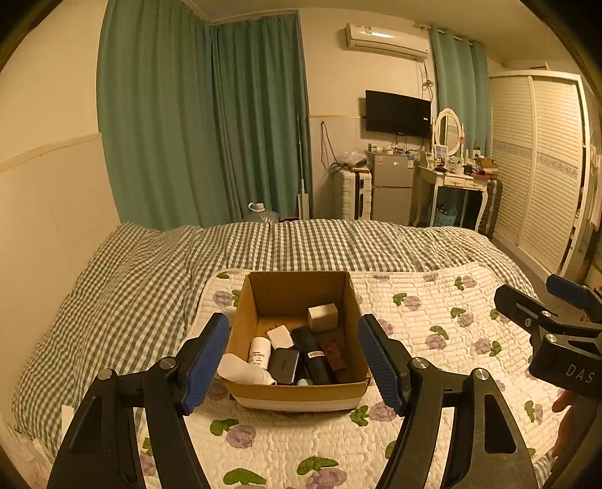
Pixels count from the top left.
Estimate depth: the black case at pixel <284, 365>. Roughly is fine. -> 33 cm
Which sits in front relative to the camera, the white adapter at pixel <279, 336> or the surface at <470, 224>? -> the white adapter at pixel <279, 336>
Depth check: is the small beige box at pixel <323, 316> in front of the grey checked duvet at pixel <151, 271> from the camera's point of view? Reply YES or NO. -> YES
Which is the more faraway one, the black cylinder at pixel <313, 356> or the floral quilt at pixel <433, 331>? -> the floral quilt
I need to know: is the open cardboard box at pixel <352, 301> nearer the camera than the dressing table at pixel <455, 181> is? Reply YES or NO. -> YES
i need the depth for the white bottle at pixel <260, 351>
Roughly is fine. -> 36 cm
